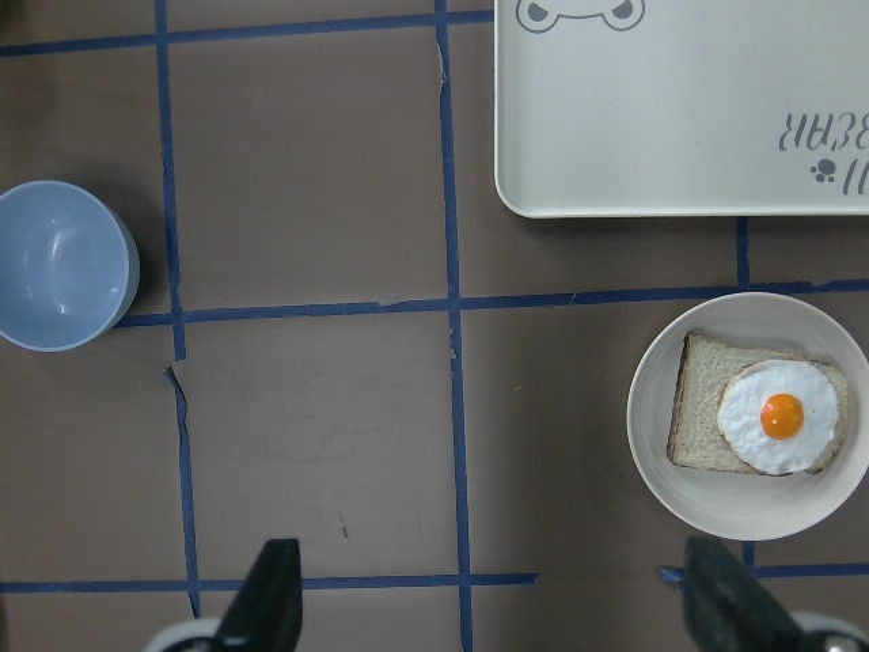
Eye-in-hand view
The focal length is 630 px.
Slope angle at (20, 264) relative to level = 42°
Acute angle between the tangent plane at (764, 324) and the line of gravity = 58°
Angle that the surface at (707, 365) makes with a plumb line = 83°
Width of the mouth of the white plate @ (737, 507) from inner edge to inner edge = 194 mm
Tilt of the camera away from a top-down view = 4°
